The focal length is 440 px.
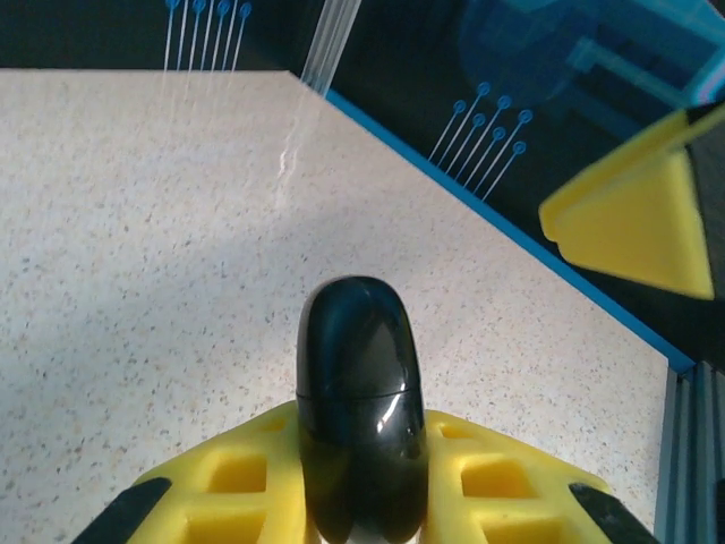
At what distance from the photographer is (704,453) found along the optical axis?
433 mm

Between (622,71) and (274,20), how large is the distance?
479 millimetres

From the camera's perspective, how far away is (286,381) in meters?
0.31

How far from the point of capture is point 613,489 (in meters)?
0.35

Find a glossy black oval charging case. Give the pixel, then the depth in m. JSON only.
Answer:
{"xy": [360, 387], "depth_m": 0.065}

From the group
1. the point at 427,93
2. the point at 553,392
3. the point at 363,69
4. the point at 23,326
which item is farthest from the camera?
the point at 363,69

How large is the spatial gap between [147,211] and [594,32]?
1.805ft

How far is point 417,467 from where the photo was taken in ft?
0.21

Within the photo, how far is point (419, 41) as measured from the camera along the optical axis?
66.3 centimetres

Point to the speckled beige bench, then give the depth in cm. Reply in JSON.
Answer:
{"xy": [137, 227], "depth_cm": 35.4}

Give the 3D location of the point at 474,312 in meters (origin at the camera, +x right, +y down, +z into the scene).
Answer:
(0.114, 0.042, 0.453)

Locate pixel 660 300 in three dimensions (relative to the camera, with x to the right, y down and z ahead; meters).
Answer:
(0.400, 0.040, 0.585)

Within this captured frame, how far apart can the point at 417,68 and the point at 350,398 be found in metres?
0.70

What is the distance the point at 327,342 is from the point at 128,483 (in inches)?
8.62

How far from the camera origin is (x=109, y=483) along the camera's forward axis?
0.727 feet

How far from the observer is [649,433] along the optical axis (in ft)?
1.39

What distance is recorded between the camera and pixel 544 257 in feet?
2.07

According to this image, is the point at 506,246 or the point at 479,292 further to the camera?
the point at 506,246

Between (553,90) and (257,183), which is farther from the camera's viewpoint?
(553,90)
